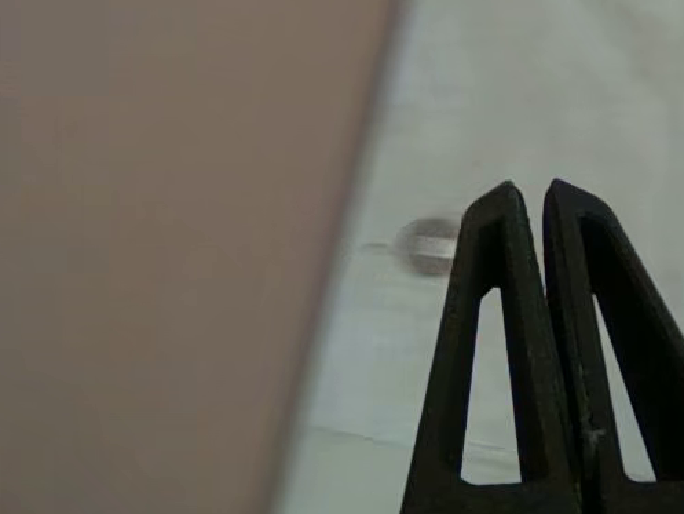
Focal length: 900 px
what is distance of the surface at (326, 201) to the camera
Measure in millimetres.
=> Its depth is about 764 millimetres.
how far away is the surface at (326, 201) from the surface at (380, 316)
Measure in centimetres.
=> About 11 centimetres apart.
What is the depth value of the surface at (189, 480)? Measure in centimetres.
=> Around 58 centimetres.
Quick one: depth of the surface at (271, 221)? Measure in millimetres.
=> 663 millimetres.
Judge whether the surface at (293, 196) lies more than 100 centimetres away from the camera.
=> No
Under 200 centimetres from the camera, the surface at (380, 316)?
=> Yes
